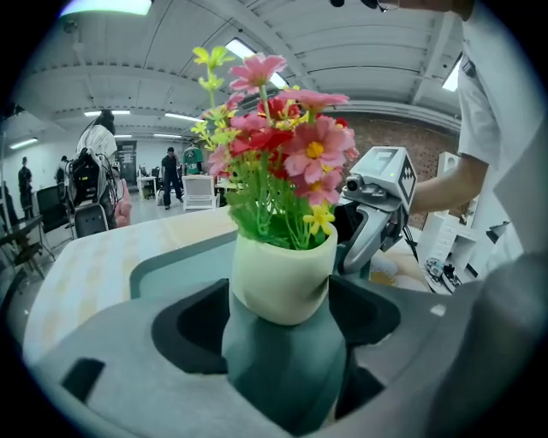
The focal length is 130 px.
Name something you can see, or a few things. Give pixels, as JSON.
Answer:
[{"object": "cream pot", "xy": [280, 278]}, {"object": "tray", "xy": [170, 265]}]

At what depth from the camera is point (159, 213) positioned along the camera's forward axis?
225.4 centimetres

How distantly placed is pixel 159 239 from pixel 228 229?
15.5cm

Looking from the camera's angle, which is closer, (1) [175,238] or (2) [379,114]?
(1) [175,238]

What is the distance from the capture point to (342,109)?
1.966 meters

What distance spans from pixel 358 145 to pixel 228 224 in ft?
9.605

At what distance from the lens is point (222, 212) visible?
16.16 inches

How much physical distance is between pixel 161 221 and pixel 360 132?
317.8cm

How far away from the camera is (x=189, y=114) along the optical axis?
2.885 m

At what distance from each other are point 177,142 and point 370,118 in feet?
21.291

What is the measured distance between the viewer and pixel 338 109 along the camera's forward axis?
2.026 metres

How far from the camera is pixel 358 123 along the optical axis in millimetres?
2030

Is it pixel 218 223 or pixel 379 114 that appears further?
pixel 379 114

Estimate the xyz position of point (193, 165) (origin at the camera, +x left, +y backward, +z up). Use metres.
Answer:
(1.882, -2.420, 1.144)

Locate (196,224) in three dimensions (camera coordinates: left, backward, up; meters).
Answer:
(0.214, -0.302, -0.019)

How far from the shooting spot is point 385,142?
6.081ft

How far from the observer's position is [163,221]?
11.18 inches
